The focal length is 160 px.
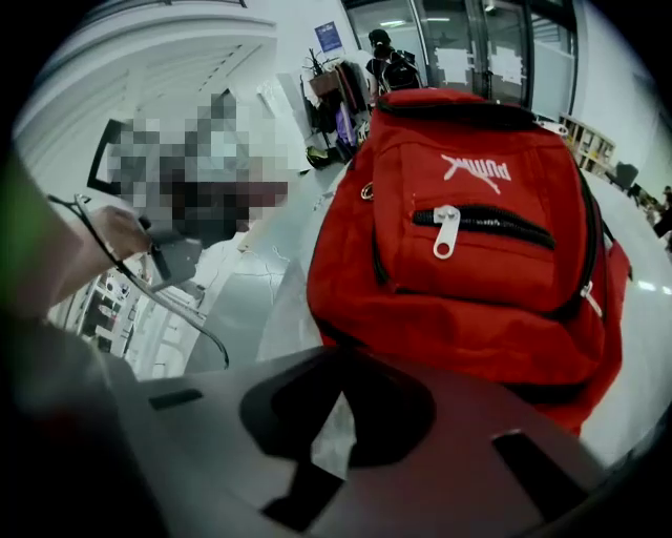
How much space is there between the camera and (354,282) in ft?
0.47

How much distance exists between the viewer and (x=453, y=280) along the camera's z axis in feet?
0.32

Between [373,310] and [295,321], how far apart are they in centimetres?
9.6

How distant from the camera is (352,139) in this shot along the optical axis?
185.8cm

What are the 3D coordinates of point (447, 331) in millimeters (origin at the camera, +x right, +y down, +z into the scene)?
(67, 40, 86)

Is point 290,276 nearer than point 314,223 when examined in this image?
Yes

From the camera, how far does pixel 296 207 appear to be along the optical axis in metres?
1.86

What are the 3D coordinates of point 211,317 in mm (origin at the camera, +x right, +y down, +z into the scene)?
(-1210, 460, 1192)

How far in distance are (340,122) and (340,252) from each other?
2476 mm

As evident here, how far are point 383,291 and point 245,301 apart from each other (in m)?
1.40

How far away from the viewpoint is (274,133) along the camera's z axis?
203.6cm

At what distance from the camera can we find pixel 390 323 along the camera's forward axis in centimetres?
10.5

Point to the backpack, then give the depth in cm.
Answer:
(473,241), 9.1 cm

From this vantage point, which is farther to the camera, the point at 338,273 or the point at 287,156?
the point at 287,156

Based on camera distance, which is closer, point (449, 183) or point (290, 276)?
point (449, 183)

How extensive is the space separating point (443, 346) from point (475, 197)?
4.35 inches

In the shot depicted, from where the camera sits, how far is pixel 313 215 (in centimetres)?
27.0

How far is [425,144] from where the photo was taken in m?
0.13
